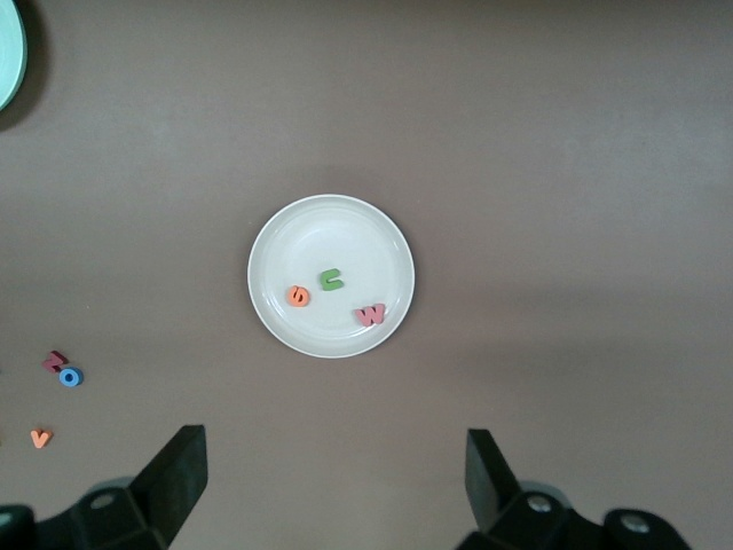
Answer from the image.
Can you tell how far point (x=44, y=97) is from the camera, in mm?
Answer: Point (x=44, y=97) has a depth from the camera of 520 mm.
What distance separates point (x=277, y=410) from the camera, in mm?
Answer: Along the camera's viewing axis, point (x=277, y=410) is 586 mm out.
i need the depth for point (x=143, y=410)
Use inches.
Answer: Seen from the camera, point (x=143, y=410) lies at a depth of 23.2 in.
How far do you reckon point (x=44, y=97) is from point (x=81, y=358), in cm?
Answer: Point (x=81, y=358) lies at a distance from point (x=44, y=97) of about 32.4 cm.
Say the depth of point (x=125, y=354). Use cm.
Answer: Looking through the camera, point (x=125, y=354) is about 57.5 cm away.
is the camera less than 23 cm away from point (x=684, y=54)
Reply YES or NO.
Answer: NO
